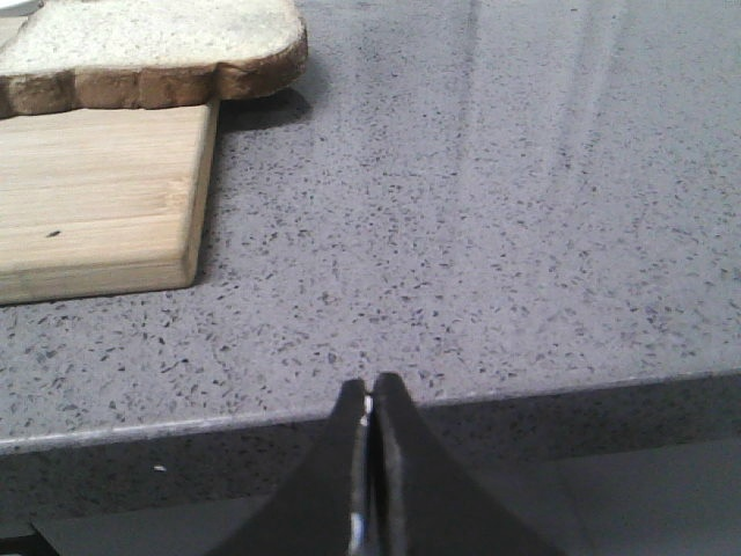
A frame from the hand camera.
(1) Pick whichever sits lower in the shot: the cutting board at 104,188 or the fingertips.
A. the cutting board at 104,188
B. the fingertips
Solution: B. the fingertips
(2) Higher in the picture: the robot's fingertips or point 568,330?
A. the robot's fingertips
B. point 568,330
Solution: B. point 568,330
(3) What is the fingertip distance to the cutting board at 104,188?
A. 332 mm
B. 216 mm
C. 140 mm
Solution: C. 140 mm
